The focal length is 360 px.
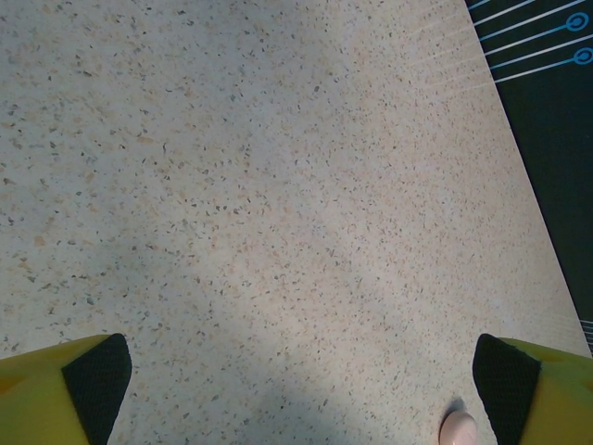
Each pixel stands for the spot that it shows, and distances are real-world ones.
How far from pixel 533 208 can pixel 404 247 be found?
305 mm

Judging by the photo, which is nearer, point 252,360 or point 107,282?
point 107,282

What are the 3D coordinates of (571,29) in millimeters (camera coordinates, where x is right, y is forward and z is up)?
(274, 357, 192)

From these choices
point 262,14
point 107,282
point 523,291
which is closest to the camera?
point 107,282

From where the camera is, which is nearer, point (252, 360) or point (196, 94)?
point (196, 94)

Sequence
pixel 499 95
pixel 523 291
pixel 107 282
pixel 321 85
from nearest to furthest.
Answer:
pixel 107 282, pixel 321 85, pixel 499 95, pixel 523 291

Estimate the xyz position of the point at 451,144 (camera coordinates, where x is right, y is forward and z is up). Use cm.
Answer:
(16.1, 37.3, 8.1)

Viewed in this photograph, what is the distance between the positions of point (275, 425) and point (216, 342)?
8.0cm

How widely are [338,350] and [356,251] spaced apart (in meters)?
0.078

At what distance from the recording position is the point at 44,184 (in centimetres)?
16.3

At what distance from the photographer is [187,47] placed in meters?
0.202

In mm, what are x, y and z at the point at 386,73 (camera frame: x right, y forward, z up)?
(77, 308, 127)

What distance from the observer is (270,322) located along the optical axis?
24.1 cm

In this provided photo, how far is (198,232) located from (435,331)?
0.272 metres

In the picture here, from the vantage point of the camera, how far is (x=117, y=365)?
91mm

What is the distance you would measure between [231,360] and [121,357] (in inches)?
5.51

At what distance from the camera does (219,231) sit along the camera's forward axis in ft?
0.711

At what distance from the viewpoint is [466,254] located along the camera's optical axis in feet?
1.302

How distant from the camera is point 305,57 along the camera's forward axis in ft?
0.833

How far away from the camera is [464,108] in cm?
38.8

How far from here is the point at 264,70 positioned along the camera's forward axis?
0.767 feet

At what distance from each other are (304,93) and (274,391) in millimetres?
207
